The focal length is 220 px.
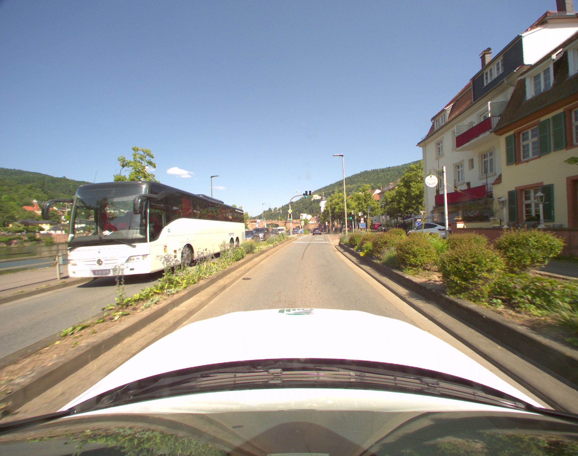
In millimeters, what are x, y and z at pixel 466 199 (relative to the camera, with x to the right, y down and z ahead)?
(12822, -2023, 16019)

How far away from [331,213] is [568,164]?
3996 cm

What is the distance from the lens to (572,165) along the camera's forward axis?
32.4ft

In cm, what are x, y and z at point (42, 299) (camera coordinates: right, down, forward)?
(-706, 202, 608)

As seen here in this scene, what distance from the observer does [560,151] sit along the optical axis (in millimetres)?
10345

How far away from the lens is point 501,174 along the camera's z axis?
44.2 ft

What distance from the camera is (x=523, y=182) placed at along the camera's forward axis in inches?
476

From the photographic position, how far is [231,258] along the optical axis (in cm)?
755

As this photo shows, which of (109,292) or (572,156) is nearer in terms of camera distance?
(109,292)

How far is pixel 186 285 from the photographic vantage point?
15.8ft

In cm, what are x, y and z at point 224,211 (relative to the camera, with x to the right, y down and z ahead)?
(-454, -101, 1428)

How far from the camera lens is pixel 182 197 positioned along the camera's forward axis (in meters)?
9.19

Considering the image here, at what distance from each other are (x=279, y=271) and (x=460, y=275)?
16.9 feet

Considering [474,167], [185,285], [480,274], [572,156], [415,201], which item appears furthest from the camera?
[415,201]

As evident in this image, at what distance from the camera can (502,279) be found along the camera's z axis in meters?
3.34

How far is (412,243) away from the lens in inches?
219

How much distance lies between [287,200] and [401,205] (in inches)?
950

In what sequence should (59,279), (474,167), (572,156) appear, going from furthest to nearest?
(474,167) → (572,156) → (59,279)

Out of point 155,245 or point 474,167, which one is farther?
point 474,167

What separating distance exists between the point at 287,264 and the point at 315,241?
13477mm

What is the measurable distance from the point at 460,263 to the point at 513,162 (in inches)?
553

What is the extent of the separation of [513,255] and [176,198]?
1103 centimetres

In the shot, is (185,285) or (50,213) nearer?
(185,285)
